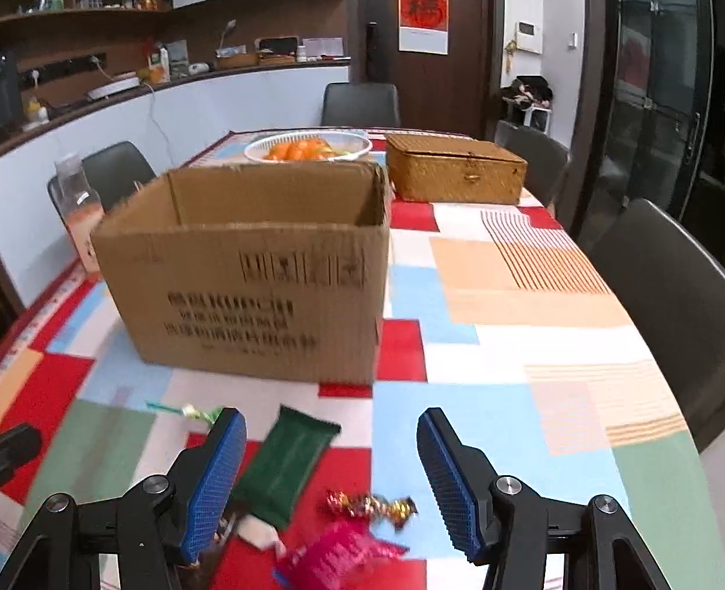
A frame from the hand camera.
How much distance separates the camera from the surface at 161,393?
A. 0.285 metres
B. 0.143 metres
A. 0.285 metres
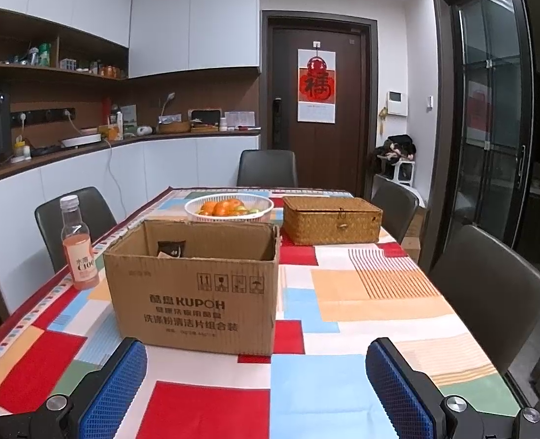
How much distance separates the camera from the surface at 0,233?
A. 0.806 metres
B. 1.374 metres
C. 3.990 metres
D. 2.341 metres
A. 0.806 metres
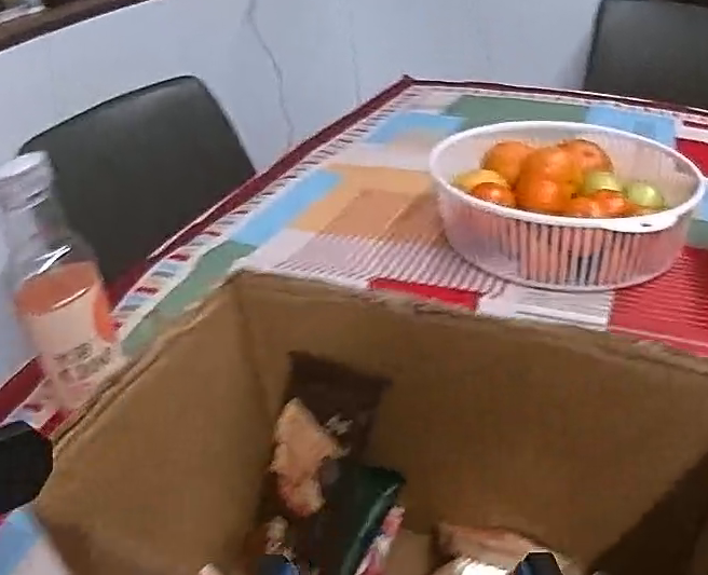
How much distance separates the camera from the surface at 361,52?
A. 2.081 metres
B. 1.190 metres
A. 2.081 metres
